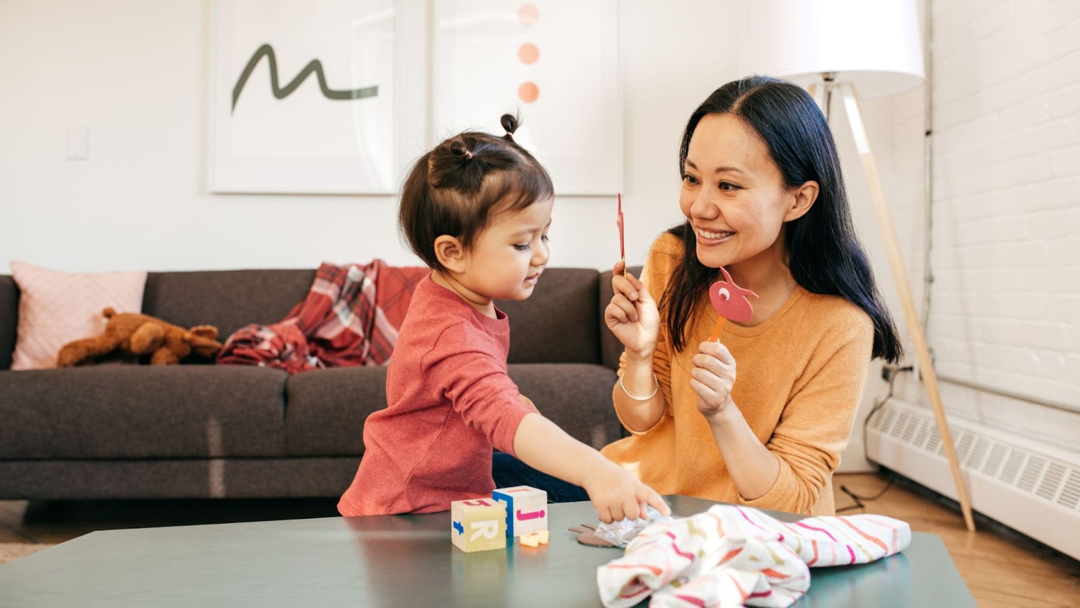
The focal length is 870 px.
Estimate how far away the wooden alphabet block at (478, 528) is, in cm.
88.6
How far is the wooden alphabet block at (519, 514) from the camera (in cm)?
92.9
